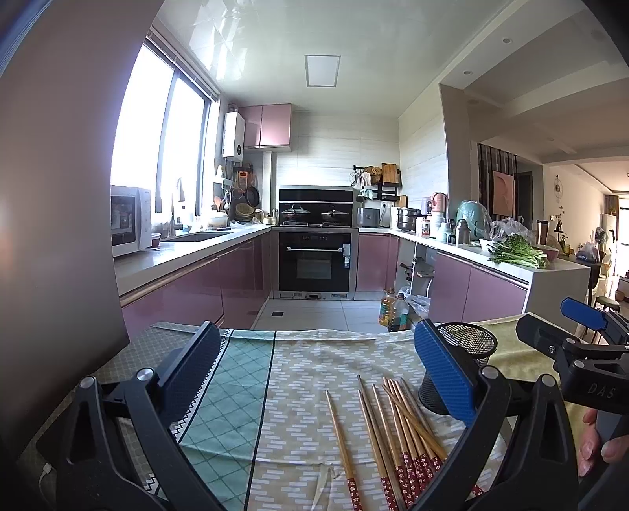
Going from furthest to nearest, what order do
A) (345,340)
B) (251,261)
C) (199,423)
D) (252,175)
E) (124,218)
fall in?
1. (252,175)
2. (251,261)
3. (124,218)
4. (345,340)
5. (199,423)

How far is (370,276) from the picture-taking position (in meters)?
2.543

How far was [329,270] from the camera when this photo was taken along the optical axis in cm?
253.0

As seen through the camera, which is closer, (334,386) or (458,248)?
(334,386)

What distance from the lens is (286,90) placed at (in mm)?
2118

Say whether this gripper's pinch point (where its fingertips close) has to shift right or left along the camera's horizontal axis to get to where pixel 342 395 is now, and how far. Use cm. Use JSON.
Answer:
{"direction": "right", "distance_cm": 3.4}

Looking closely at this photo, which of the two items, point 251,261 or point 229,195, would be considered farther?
point 229,195

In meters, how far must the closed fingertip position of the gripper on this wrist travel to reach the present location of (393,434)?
0.198

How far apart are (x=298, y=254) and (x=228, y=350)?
6.993 feet

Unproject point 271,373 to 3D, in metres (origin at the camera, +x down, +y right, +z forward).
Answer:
(0.175, -0.066, 0.320)

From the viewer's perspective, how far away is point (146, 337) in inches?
14.07

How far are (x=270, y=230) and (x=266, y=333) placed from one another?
6.850ft

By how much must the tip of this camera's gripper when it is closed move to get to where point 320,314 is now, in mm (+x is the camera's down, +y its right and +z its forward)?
(530, 43, 2081)

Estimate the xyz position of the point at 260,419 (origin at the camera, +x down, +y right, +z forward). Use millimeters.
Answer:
(192, -65, 228)

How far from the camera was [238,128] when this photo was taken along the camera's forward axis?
90.23 inches

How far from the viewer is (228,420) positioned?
0.218 metres

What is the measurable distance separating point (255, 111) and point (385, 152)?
5.566 feet

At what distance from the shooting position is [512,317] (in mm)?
447

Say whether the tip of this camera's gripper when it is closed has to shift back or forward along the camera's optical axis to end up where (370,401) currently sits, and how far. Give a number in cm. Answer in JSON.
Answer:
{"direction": "forward", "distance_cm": 13.4}

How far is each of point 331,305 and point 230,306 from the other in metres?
1.342

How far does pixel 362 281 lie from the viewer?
100.63 inches

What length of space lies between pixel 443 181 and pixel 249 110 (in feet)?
7.480

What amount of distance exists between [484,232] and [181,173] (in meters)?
2.513

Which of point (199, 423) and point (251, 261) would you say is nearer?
point (199, 423)

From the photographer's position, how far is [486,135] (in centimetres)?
254.3

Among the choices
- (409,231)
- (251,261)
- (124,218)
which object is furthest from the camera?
(409,231)

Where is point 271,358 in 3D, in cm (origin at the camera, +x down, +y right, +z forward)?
(16.8, -7.3, 35.8)
